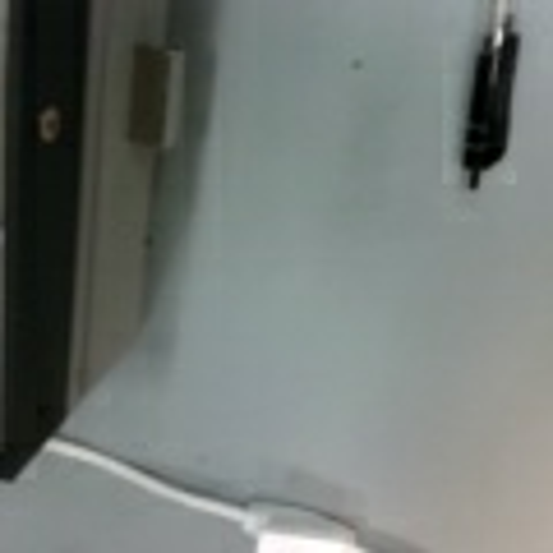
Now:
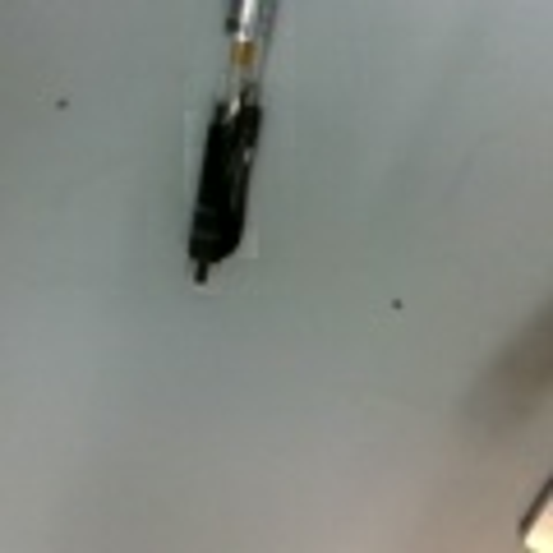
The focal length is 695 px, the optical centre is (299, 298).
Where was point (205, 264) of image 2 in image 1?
[477, 173]
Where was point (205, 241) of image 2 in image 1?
[476, 153]
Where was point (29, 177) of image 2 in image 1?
[335, 126]
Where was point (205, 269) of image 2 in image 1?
[477, 177]
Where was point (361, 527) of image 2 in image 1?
out of view
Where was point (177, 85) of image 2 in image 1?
[447, 29]
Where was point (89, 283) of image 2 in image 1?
[383, 203]
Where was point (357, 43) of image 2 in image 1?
out of view
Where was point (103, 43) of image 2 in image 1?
[388, 9]
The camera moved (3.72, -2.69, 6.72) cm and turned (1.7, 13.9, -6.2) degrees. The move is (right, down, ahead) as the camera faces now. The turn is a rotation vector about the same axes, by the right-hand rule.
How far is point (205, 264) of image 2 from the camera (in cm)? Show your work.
Match in image 1: (477, 173)
Lens distortion: small
Without the rotation = (477, 173) rotated by (-1.7, -13.9, 6.2) degrees = (315, 208)
Disparity in x = 315 - 205 = 110 px
Pixels from centre = 315 - 299 = 16 px
Depth = (focal length * move right - pixels from centre * move ahead) / disparity = (695 * 3.72 - 16 * 6.72) / 110 = (2585.4 - 107.52) / 110 = 2477.88 / 110 = 22.5 cm
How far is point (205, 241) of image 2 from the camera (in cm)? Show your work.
Match in image 1: (476, 153)
Lens distortion: small
Without the rotation = (476, 153) rotated by (-1.7, -13.9, 6.2) degrees = (316, 189)
Disparity in x = 316 - 205 = 111 px
Pixels from centre = 316 - 299 = 17 px
Depth = (focal length * move right - pixels from centre * move ahead) / disparity = (695 * 3.72 - 17 * 6.72) / 111 = (2585.4 - 114.24) / 111 = 2471.16 / 111 = 22.3 cm
